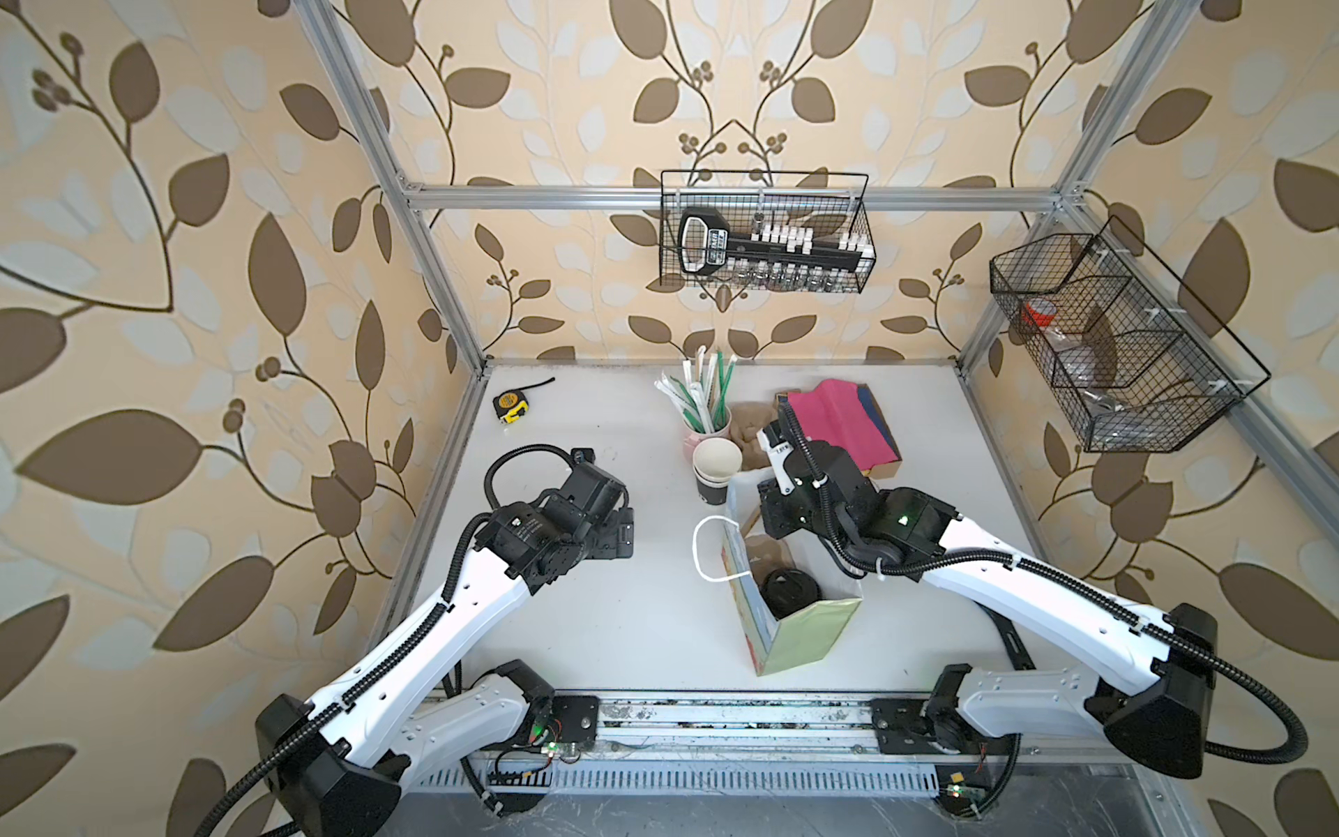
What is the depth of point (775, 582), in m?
0.75
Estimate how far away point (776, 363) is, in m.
1.26
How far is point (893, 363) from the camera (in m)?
1.26
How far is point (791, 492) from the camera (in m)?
0.56
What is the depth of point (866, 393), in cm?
110.8
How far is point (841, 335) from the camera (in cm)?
120.6
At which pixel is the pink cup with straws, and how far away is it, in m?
(704, 413), 0.891 m
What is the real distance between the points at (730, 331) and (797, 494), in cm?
70.1
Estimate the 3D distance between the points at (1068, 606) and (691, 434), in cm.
63.0
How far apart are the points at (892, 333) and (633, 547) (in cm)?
81.9
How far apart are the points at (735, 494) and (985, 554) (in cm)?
31.3
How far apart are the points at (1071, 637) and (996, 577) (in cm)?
7.0
